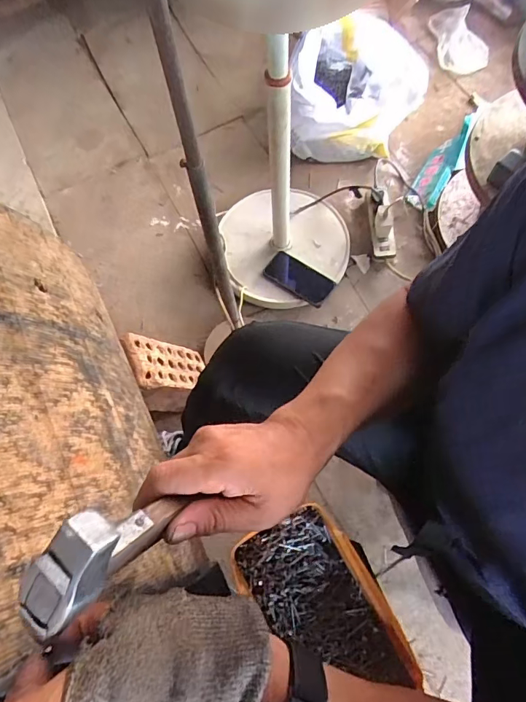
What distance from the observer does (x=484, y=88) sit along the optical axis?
119.0cm

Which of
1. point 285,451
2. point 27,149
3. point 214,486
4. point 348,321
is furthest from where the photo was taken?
point 27,149

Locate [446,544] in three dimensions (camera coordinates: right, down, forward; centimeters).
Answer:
(19.9, 21.0, 47.4)

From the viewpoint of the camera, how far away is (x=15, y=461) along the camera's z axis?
1.063 feet

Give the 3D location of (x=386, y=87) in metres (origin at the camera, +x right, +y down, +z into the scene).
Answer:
(0.332, -0.707, 1.168)

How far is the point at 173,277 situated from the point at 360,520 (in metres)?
0.68

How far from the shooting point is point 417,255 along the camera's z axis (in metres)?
1.05

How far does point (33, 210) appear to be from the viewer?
3.749 ft

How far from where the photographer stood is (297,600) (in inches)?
17.93

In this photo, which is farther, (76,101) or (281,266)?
(76,101)

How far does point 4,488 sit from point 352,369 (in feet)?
0.93

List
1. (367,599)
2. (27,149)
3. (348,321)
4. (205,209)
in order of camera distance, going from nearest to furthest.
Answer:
(367,599) < (205,209) < (348,321) < (27,149)

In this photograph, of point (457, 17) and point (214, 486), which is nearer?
point (214, 486)

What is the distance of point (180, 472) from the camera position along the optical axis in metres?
0.28

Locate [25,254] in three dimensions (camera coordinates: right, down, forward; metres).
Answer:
(-0.254, -0.104, 0.465)

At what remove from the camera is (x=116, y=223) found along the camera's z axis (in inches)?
44.58

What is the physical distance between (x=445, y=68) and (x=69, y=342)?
1351 millimetres

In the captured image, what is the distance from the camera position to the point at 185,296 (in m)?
1.04

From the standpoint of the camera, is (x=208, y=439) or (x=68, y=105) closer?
(x=208, y=439)

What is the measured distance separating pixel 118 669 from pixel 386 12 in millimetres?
1562

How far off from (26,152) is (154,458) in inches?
46.05

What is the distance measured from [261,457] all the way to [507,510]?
163 millimetres

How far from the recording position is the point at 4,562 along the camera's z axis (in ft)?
0.93
